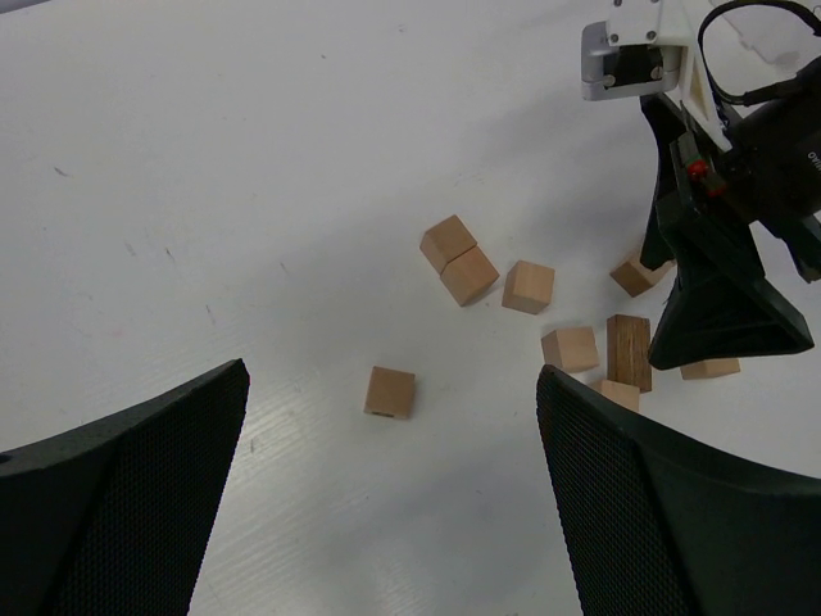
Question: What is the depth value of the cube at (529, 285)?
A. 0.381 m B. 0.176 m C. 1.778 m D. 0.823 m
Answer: A

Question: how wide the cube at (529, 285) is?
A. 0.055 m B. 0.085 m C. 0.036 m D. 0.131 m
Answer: C

